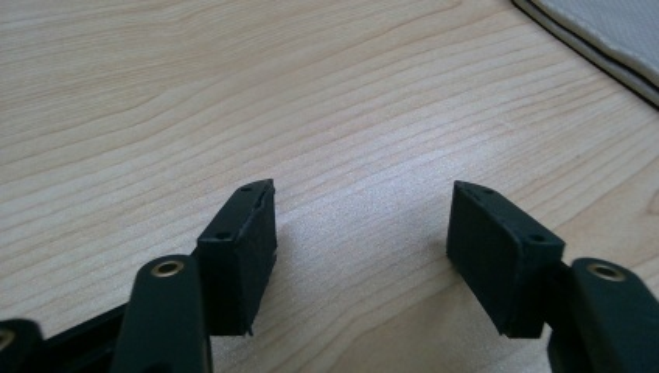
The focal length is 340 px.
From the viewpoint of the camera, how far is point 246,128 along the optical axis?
132 mm

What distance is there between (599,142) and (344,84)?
102 millimetres

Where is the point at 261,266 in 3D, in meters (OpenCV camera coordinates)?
(-0.016, 0.019, 0.080)

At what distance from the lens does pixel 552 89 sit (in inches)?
5.66

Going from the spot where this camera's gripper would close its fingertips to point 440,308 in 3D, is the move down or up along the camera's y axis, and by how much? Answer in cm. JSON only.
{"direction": "down", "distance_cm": 2.8}

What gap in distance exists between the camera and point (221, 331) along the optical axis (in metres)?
0.070

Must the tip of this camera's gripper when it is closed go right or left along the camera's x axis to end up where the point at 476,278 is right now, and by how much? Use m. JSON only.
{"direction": "right", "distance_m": 0.025}

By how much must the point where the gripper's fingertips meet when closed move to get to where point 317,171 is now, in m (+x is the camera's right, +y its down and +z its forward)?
(-0.014, -0.013, 0.008)

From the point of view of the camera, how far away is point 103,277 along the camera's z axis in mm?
102

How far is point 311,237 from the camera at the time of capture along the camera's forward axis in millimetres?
109

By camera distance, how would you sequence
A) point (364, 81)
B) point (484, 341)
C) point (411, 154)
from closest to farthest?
point (484, 341) < point (411, 154) < point (364, 81)

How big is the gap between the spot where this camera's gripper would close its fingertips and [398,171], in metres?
0.022

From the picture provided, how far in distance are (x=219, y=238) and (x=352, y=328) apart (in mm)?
50

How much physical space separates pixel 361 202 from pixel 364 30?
96mm

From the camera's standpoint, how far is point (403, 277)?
10.2 centimetres

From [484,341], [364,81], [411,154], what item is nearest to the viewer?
[484,341]

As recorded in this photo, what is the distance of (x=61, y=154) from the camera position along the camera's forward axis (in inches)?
4.95

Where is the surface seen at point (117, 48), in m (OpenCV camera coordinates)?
(-0.100, -0.065, 0.157)

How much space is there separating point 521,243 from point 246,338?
74 millimetres

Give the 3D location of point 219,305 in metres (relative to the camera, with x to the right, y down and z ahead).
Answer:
(-0.022, 0.024, 0.068)

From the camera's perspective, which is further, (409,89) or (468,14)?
(468,14)

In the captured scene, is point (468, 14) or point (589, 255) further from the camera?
point (468, 14)

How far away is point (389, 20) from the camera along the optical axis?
0.169 m

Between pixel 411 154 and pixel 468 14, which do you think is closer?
pixel 411 154

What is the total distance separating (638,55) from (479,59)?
62 mm

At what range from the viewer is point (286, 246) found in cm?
10.7

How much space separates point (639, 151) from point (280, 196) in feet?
0.445
